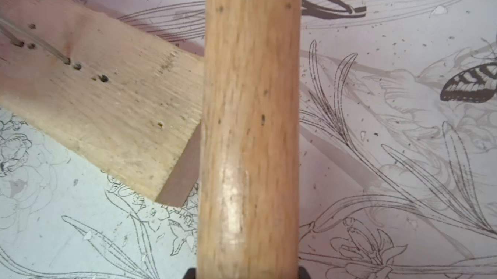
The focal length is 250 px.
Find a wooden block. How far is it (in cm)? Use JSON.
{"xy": [122, 110], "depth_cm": 14.3}
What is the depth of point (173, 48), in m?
0.151
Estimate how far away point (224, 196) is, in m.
0.074
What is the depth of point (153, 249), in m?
0.157
